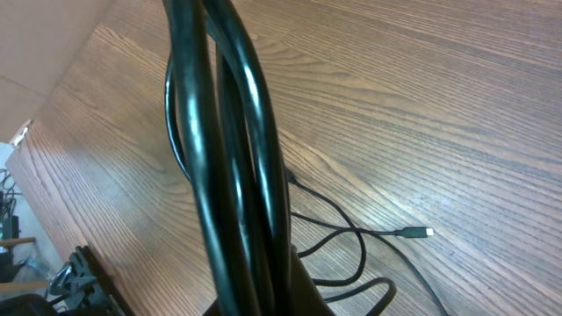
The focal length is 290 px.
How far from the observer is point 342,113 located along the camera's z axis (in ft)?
1.31

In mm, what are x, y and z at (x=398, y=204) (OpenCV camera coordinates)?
(144, 58, 341)

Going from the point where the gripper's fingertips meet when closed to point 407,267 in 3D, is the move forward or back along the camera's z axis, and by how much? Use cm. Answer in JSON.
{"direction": "forward", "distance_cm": 22.6}

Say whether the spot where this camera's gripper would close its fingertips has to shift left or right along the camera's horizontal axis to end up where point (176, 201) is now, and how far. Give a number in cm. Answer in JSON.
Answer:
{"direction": "left", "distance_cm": 16.9}

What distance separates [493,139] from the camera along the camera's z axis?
1.053 ft

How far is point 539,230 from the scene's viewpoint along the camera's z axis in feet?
0.93

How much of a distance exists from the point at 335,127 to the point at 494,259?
0.758 ft

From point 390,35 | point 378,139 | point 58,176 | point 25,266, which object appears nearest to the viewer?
point 378,139

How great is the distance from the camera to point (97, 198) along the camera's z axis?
54.6cm

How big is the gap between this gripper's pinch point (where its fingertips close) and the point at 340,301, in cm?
28.8

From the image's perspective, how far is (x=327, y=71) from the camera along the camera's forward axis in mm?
426

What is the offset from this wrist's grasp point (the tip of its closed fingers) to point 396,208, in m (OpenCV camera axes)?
(0.142, 0.028, 0.245)

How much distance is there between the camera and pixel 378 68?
1.299 ft

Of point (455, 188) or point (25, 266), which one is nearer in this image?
point (455, 188)

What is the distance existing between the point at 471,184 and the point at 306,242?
0.20m

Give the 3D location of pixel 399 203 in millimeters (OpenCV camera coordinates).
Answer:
(145, 56, 341)

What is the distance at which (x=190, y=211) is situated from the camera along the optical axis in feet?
1.49

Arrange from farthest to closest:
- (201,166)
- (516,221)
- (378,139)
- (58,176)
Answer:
1. (58,176)
2. (378,139)
3. (516,221)
4. (201,166)

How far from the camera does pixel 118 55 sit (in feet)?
2.11

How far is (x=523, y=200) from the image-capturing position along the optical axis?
0.970ft

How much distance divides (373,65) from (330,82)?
6.4 centimetres

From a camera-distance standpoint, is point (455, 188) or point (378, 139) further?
point (378, 139)

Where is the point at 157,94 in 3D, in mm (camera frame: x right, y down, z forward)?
(-237, -122, 557)

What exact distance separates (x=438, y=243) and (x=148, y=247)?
42.3cm

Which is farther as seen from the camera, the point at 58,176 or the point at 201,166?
the point at 58,176

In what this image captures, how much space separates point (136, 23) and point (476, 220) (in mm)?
744
